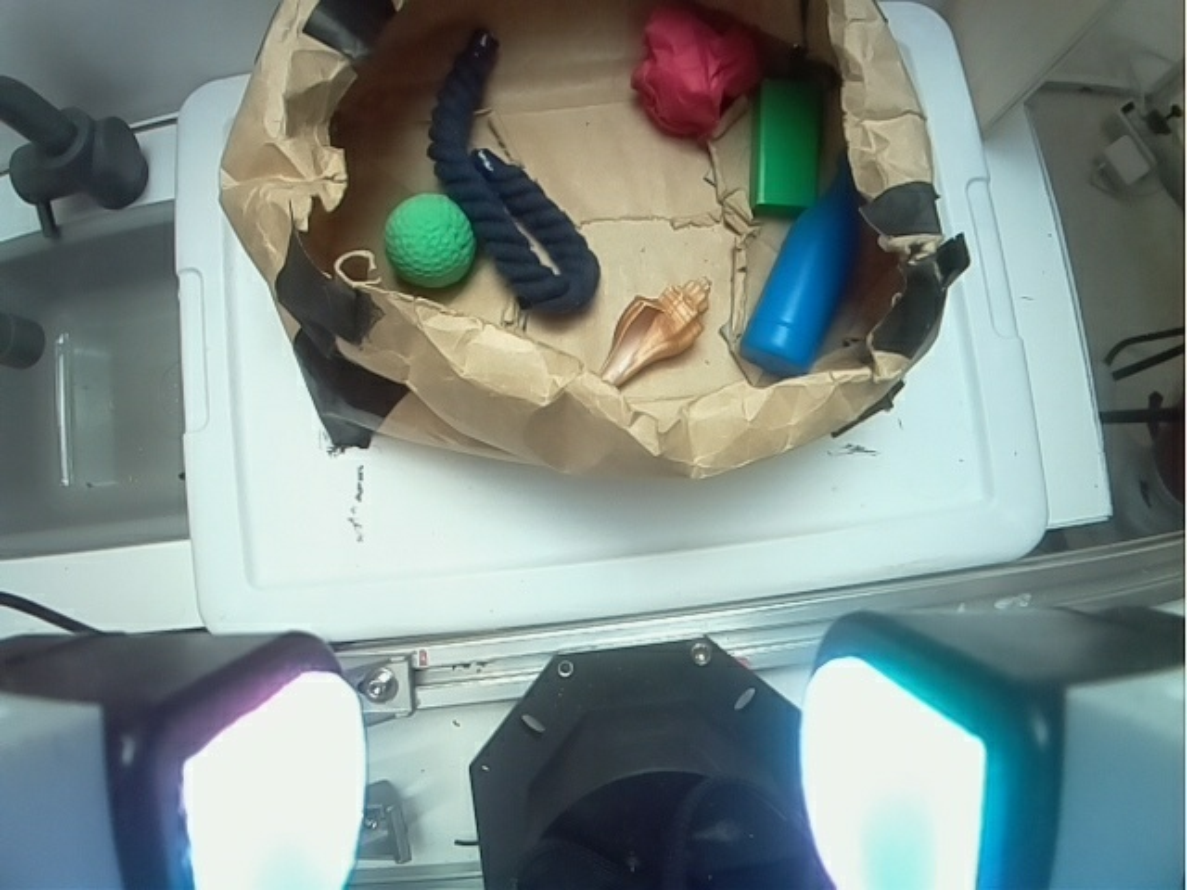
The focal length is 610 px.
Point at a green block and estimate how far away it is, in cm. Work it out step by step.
Pixel: (789, 147)
Edges: (754, 147), (820, 150)
Span in the image = √((820 - 754)² + (150 - 147)²) = 66 px
True span ≈ 3.2 cm
Depth = focal length × true span / span in the image = 610 × 3.2 / 66 = 29.6 cm
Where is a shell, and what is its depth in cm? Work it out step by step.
Pixel: (659, 330)
Edges: (608, 352), (708, 299)
Span in the image = √((708 - 608)² + (352 - 299)²) = 113 px
True span ≈ 5.6 cm
Depth = focal length × true span / span in the image = 610 × 5.6 / 113 = 30.2 cm
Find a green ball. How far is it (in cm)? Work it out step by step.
Pixel: (429, 241)
Edges: (384, 240), (475, 240)
Span in the image = 475 - 384 = 91 px
True span ≈ 4.1 cm
Depth = focal length × true span / span in the image = 610 × 4.1 / 91 = 27.5 cm
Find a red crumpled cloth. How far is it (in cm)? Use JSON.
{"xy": [698, 71], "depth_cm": 27.3}
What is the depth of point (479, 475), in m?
0.292
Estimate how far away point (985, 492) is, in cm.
28.8
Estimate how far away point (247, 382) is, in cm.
29.8
